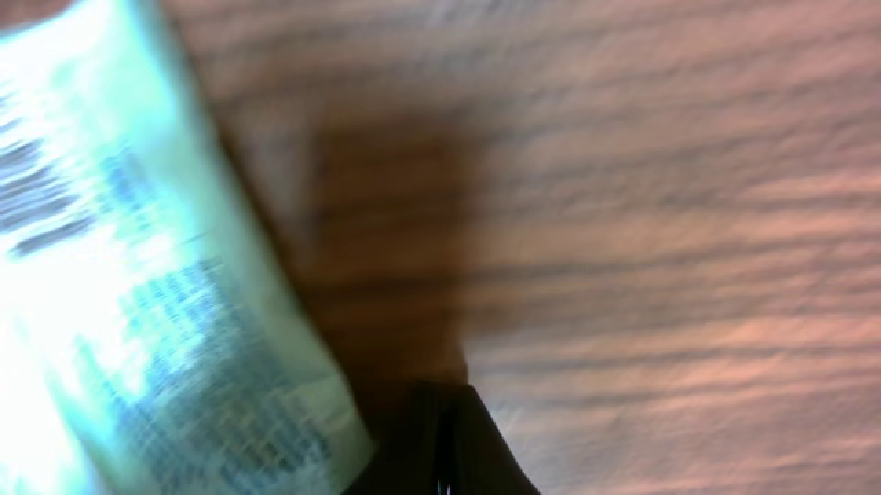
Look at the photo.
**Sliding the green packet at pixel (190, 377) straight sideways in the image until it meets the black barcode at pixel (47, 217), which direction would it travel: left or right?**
left

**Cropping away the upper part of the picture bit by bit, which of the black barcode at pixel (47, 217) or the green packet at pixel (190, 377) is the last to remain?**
the green packet

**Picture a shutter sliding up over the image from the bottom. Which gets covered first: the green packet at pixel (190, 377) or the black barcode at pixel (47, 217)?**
the green packet

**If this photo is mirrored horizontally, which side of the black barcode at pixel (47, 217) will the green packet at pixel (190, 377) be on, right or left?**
left

